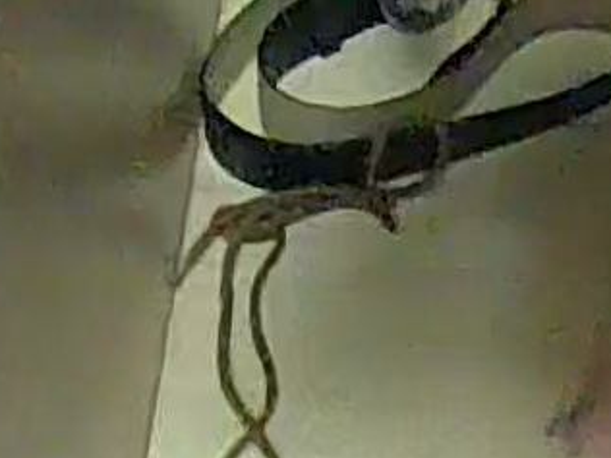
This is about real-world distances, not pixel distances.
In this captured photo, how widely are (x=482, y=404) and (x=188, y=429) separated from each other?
13.0 centimetres

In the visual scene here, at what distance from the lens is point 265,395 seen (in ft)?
1.971

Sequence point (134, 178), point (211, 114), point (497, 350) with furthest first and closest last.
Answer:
point (134, 178)
point (211, 114)
point (497, 350)

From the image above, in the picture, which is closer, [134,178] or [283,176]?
[283,176]

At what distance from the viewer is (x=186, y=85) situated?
2.634ft

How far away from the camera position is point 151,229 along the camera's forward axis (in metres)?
0.879

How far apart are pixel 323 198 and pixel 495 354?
0.384 ft

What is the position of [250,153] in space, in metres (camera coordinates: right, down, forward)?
(-0.028, -0.039, 0.676)

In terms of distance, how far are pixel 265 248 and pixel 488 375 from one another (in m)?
0.123

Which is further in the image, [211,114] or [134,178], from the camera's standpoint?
[134,178]

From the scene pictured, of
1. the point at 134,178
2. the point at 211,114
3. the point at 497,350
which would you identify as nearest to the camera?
the point at 497,350

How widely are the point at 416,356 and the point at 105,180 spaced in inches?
11.89

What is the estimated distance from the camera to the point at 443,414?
0.592 metres

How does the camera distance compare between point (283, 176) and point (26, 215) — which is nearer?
point (283, 176)

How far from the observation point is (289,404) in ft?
1.969

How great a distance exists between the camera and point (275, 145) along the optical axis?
672 mm

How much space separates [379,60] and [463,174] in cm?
11.4

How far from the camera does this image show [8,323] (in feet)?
3.001

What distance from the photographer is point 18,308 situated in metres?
0.909

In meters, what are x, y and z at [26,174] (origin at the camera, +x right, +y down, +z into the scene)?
(-0.176, -0.034, 0.839)

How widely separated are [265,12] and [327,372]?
23.3cm

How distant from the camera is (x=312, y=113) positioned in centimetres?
67.7

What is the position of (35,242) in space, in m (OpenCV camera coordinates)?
(-0.179, 0.008, 0.887)
